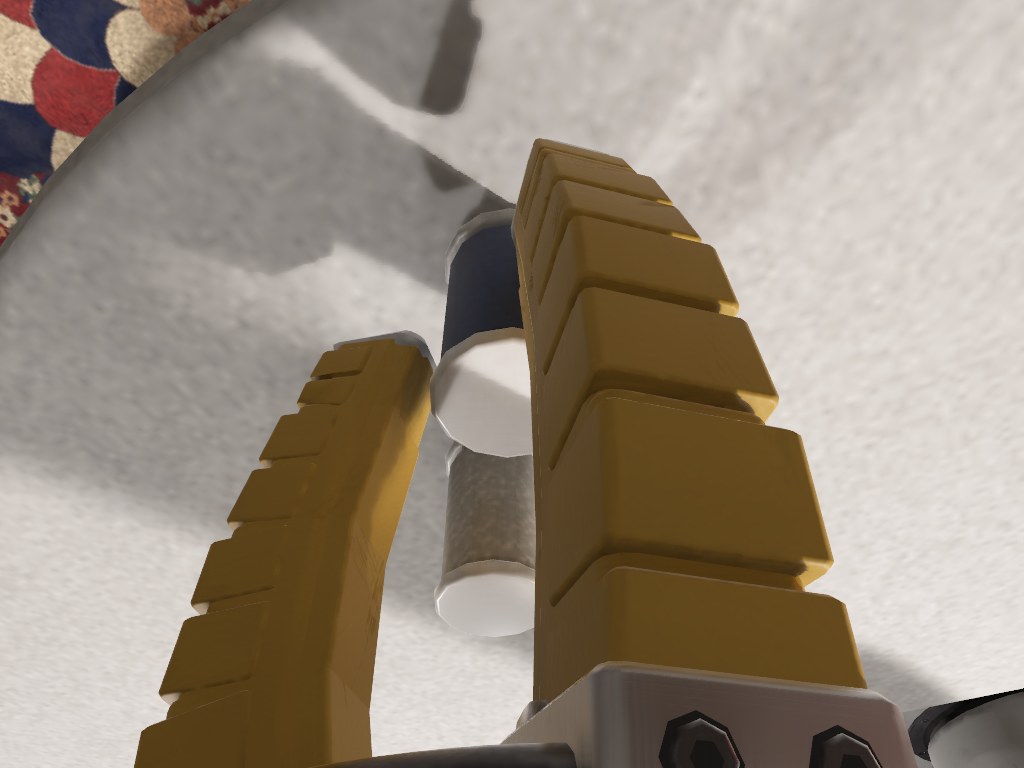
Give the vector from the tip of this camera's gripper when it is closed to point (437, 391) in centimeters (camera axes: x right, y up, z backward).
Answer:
(-1.5, -1.0, 1.8)

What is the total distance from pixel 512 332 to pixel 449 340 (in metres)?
0.017

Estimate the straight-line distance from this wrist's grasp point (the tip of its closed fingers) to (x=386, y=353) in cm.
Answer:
2.7

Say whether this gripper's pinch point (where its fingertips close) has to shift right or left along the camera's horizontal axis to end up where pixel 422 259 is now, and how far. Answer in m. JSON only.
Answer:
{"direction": "left", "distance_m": 0.023}

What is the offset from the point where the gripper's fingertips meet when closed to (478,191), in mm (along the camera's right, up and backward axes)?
(-9, 34, -10)

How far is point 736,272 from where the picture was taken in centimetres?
16.6

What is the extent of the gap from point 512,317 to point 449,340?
0.014m

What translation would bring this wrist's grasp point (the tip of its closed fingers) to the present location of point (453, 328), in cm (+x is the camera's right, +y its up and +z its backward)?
(-1.3, 0.1, 1.2)

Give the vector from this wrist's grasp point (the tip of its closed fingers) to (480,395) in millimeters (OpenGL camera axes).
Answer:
(-7, -11, 17)

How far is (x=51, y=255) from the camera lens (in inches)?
6.30

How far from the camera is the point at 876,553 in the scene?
241 mm

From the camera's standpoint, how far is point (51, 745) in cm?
33.2

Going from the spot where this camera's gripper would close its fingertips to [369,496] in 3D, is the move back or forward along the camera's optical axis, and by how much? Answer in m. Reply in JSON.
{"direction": "back", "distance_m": 0.029}

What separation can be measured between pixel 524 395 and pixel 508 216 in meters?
0.048

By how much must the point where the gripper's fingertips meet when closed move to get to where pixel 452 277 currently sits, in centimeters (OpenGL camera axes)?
(-1.5, 1.4, -0.8)

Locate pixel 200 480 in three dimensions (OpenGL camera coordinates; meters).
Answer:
(-0.096, -0.030, -0.211)

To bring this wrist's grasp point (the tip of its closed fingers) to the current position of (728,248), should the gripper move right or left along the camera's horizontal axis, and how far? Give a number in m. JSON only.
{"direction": "right", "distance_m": 0.050}

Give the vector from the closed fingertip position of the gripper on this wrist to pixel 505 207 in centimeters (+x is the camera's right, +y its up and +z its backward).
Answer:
(-0.3, 3.1, -1.3)

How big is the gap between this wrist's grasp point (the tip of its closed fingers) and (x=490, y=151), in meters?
0.041

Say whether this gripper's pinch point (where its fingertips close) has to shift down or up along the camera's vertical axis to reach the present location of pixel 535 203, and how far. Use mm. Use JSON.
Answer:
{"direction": "up", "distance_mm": 17}
